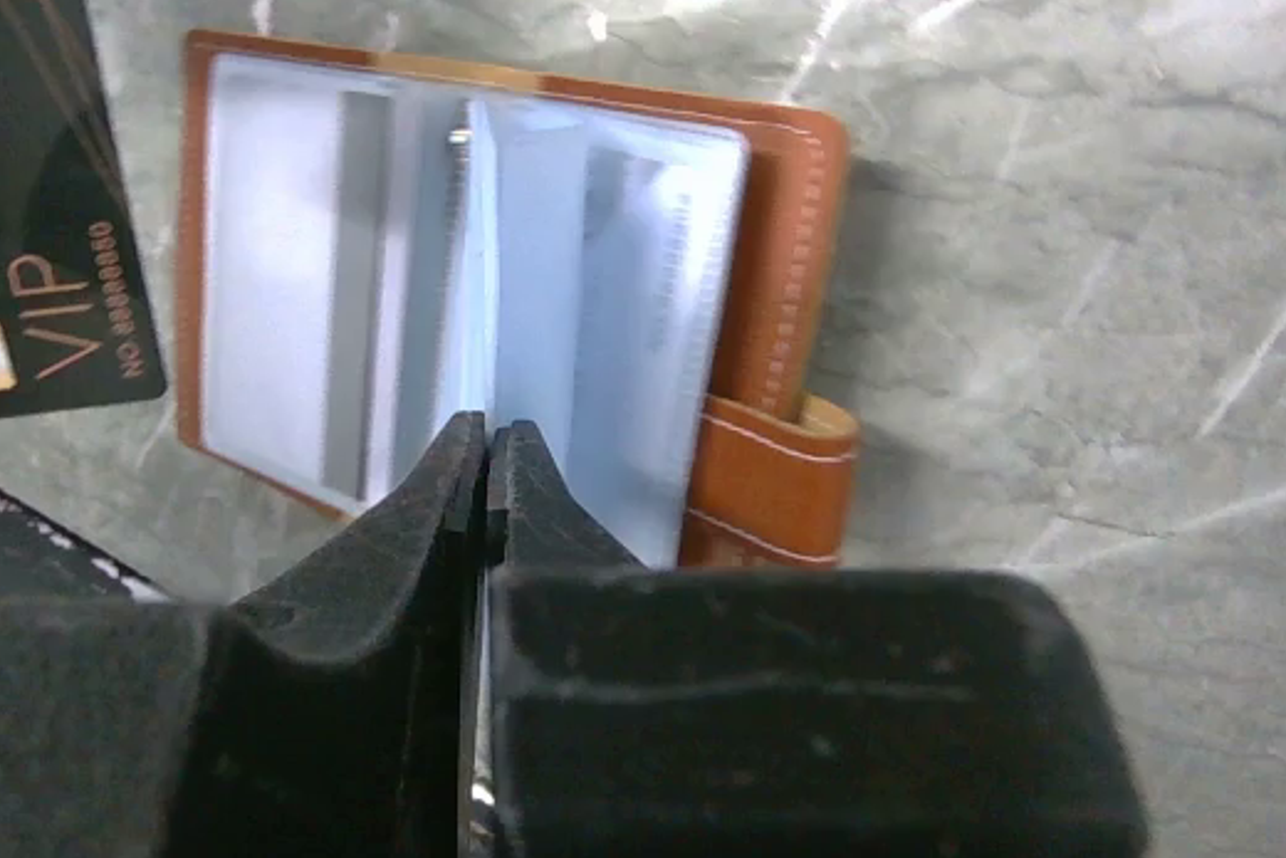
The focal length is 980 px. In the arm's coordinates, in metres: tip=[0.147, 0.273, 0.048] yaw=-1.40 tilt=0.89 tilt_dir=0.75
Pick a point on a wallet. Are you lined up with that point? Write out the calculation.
Wallet: at (424, 241)
Going straight down, the gripper lands at: (566, 409)
Error right in the picture ≈ -0.036 m
Error up in the picture ≈ 0.026 m
Picture right, in the arm's axes = (cos(yaw), sin(yaw)) = (cos(-1.40), sin(-1.40)) = (0.170, -0.985)
Picture up, in the arm's axes = (-sin(yaw), cos(yaw)) = (0.985, 0.170)
Move = error right · picture right + error up · picture up = -0.036 · (0.170, -0.985) + 0.026 · (0.985, 0.170) = (0.019, 0.040) m
Target = tip + move = (0.147, 0.273) + (0.019, 0.040) = (0.166, 0.313) m
Distance to move = √(0.019² + 0.040²) = 0.044 m
Lined up (within 0.02 m)? 0.044 ≥ 0.02, so no
